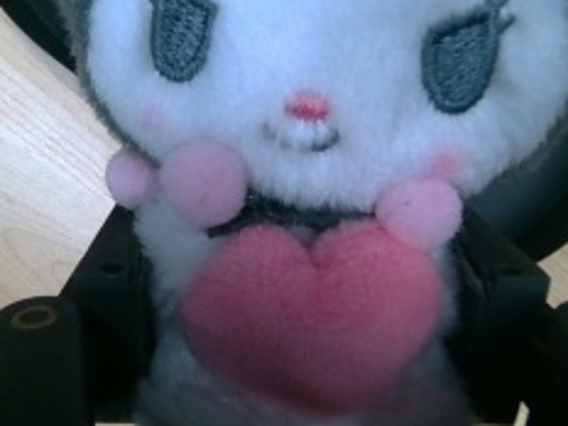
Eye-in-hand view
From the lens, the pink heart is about 7 centimeters away.
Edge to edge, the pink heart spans 3 centimeters.
